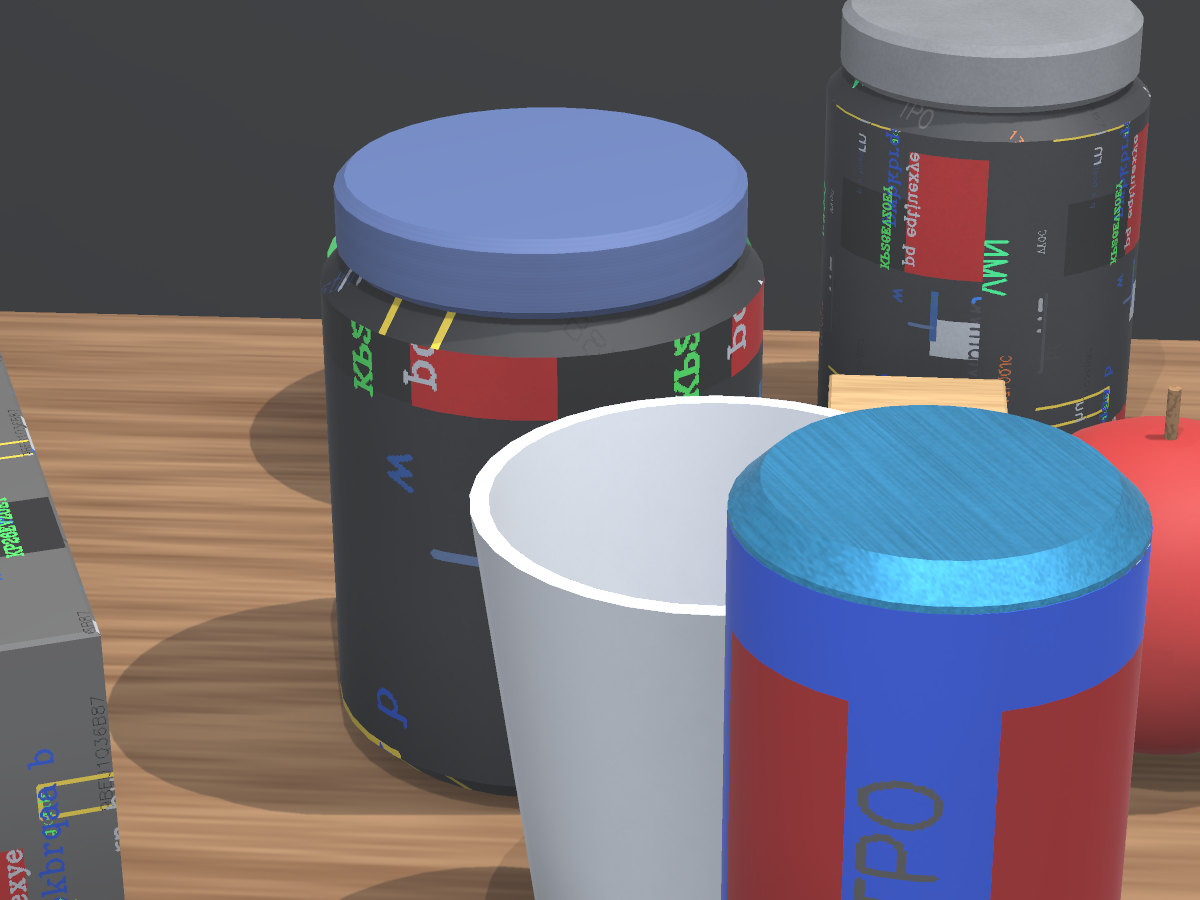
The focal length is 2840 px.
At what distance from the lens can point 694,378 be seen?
506mm

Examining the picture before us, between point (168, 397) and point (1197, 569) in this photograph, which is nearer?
point (1197, 569)

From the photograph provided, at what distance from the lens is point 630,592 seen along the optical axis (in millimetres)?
482

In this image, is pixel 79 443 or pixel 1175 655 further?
pixel 79 443

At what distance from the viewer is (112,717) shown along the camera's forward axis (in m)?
0.57

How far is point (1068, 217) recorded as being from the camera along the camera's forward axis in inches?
24.56

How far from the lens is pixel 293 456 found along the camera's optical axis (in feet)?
2.22

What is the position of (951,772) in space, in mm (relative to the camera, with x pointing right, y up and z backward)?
(42, -39, -342)

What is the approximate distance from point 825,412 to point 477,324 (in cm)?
6.6

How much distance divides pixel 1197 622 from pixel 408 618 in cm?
14.4

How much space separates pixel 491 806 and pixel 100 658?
0.09m

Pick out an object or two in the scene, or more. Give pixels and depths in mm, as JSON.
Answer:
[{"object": "jar", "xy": [986, 199], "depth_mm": 619}]

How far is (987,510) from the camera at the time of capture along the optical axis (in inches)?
13.63

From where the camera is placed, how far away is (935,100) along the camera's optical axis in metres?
0.62

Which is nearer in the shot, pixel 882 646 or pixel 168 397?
pixel 882 646

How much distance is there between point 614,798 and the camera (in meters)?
0.43

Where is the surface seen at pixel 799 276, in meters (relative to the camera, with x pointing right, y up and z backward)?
(0.074, 0.064, -1.049)

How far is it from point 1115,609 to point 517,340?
0.572 ft
